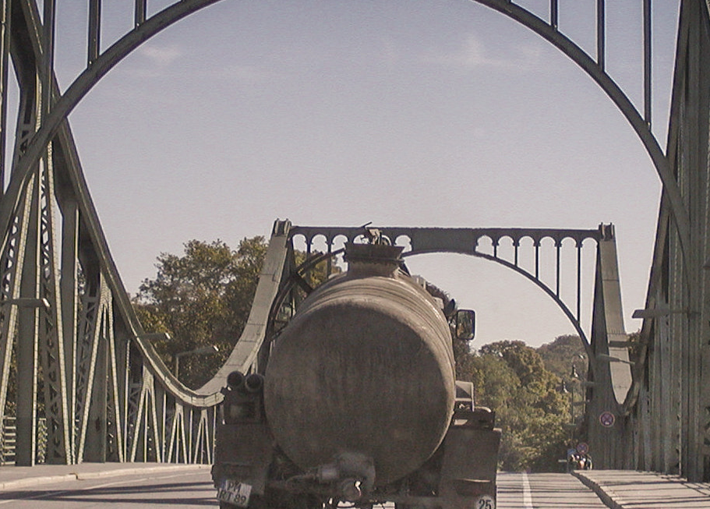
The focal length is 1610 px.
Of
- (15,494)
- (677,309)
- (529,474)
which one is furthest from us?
(529,474)

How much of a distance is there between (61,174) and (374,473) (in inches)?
979

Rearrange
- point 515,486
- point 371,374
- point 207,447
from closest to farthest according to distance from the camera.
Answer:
point 371,374
point 515,486
point 207,447

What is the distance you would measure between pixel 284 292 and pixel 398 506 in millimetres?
3325

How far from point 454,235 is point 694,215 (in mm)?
40924

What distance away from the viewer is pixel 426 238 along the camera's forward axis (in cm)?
7313

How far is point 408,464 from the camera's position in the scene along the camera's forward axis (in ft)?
49.4

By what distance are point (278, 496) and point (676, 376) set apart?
2212cm

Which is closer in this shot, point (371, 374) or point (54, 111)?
point (371, 374)

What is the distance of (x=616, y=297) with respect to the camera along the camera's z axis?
6764 cm

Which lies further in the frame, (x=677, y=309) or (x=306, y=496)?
(x=677, y=309)

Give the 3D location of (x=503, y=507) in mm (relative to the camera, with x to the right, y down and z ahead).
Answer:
(2466, 4188, 26911)

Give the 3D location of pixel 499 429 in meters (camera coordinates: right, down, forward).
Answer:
(1.37, 1.66, 15.39)

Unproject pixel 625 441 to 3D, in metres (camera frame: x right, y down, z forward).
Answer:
(10.30, 7.13, 62.05)

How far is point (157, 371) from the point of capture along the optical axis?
160 ft

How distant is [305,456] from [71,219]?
83.2 feet

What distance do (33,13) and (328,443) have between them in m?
19.6

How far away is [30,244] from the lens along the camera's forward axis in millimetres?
34272

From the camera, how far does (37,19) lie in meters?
32.5

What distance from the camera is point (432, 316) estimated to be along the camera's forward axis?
16234 mm

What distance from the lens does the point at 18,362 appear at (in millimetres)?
35163

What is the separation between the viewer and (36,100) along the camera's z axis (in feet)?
108

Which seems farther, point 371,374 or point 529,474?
point 529,474
